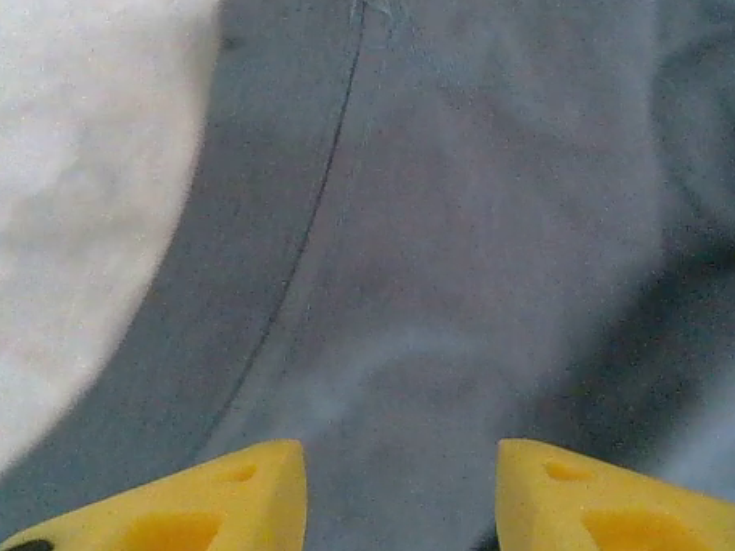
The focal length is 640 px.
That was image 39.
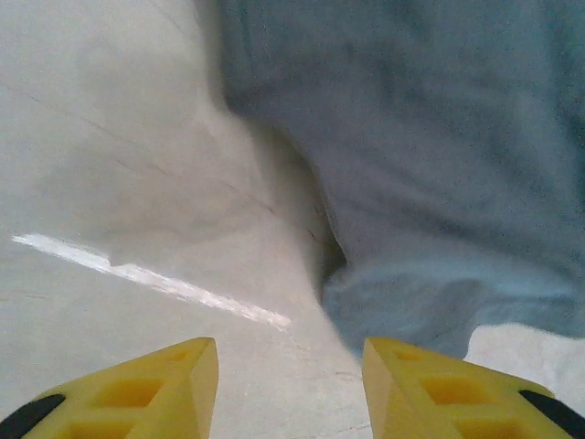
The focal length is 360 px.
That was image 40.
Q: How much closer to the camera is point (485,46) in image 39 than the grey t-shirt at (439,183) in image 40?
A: 0.026 m
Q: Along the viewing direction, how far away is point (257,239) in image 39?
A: about 0.132 m
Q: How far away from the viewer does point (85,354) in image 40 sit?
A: about 0.131 m
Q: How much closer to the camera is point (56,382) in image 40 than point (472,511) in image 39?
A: 0.039 m
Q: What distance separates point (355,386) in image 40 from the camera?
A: about 0.186 m
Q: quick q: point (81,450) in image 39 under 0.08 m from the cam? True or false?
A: false
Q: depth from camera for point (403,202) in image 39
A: about 0.139 m
